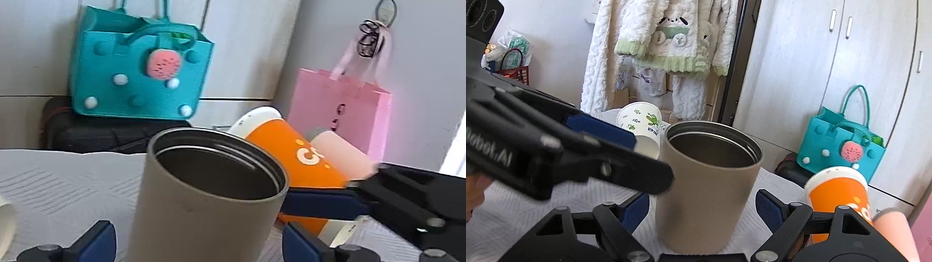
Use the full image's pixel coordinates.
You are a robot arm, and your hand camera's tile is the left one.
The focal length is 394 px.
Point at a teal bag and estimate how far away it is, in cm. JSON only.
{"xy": [137, 64], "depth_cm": 79.5}
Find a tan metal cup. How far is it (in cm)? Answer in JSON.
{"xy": [198, 226], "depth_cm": 17.8}
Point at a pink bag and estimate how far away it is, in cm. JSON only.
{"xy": [342, 106], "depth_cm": 97.9}
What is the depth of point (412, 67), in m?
0.86
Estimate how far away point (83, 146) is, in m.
0.80
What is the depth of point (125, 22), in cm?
84.3
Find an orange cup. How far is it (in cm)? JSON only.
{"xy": [295, 154], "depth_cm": 33.3}
